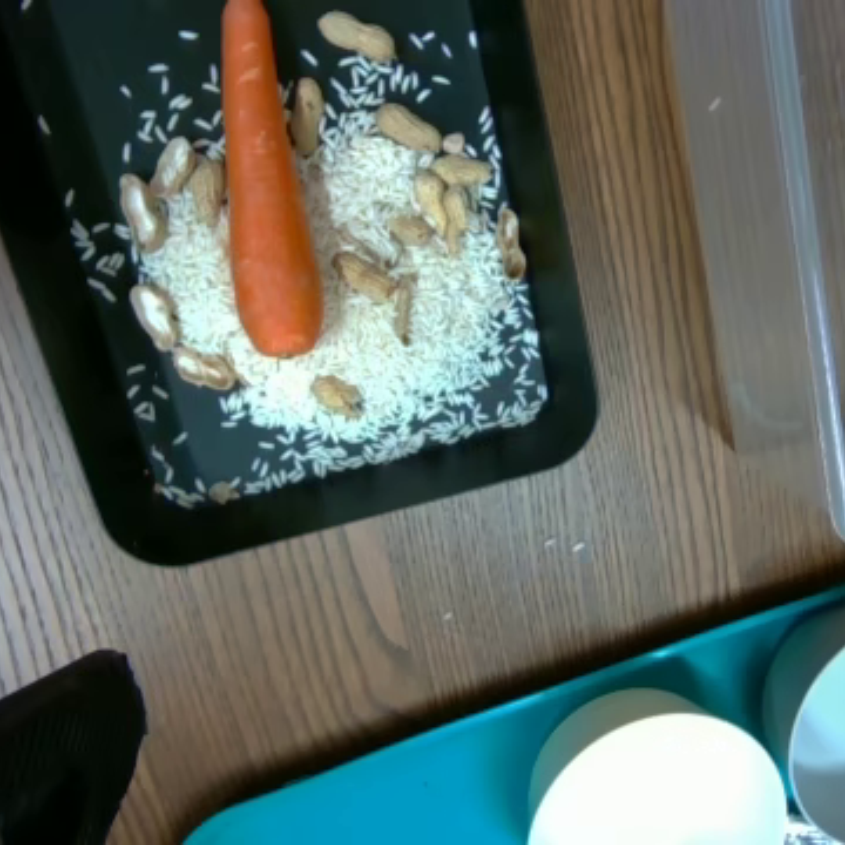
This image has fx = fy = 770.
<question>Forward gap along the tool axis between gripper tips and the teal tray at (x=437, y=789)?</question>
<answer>17.2 cm</answer>
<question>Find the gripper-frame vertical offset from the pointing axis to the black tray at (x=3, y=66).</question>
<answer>up 6.8 cm</answer>
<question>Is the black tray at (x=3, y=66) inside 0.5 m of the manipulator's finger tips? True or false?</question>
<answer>true</answer>
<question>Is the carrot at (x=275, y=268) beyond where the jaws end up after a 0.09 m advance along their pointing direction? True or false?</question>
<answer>true</answer>
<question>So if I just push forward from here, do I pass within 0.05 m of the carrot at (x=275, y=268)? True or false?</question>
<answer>false</answer>
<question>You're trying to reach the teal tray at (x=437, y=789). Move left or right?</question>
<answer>left</answer>
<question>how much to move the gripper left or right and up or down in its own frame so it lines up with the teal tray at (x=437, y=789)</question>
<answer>left 3.1 cm and down 23.6 cm</answer>
